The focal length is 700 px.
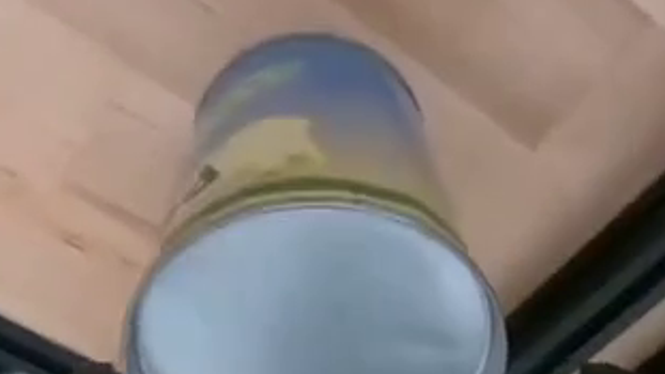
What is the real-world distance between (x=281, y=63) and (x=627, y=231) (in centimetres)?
11.6

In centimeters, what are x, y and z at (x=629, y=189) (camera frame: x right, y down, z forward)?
(8.8, 0.1, 21.2)

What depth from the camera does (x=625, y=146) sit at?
20.7 centimetres

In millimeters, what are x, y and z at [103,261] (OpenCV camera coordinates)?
(-73, 24, 217)

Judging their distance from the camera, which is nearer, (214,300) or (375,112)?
(214,300)

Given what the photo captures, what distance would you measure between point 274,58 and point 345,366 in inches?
3.43

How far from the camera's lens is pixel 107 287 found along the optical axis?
222mm

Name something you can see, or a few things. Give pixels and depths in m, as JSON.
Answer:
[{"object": "yellow-labelled can", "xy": [308, 287], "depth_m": 0.105}]

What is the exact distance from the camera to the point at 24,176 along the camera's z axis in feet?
0.665

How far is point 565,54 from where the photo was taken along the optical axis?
7.64 inches

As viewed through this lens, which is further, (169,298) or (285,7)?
(285,7)

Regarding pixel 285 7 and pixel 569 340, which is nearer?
pixel 285 7

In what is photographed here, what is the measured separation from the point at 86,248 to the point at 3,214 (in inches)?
1.06

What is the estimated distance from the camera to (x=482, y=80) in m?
0.196

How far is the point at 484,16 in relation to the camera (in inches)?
7.44

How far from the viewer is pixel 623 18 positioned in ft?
0.625

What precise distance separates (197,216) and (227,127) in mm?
40

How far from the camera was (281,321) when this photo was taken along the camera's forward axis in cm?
10.7
